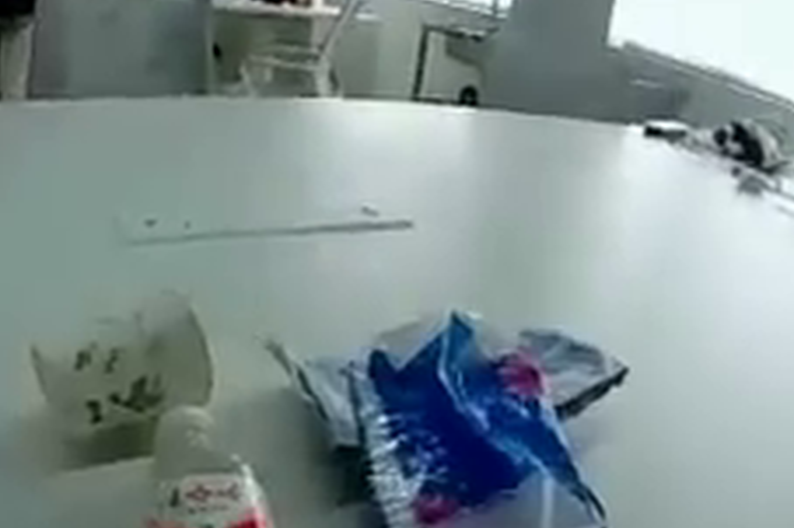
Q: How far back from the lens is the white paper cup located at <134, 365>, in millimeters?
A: 366 millimeters
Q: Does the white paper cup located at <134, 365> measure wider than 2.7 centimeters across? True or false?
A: True
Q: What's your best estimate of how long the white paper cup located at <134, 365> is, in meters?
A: 0.087 meters
